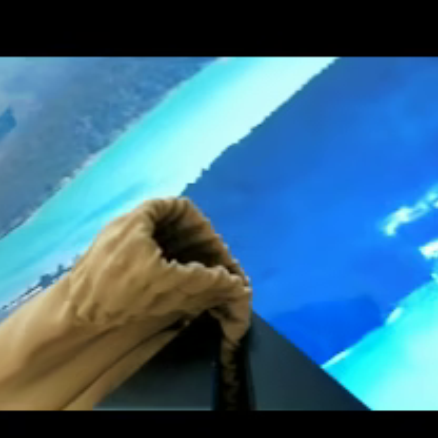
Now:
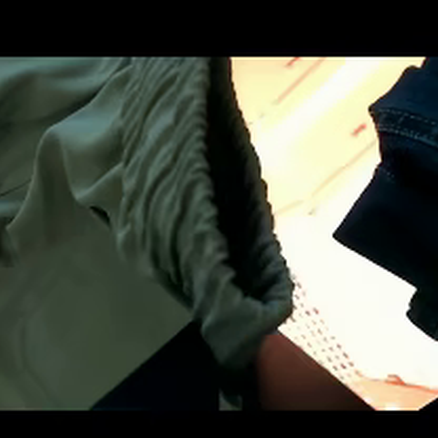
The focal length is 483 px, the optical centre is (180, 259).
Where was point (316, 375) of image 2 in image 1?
on the gripper
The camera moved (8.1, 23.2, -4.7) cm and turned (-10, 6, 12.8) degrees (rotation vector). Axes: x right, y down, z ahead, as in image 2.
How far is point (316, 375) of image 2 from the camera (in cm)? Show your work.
Same point in image 1: it moves with the camera, so can't triangulate
Depth by eye ~ 11.8 cm
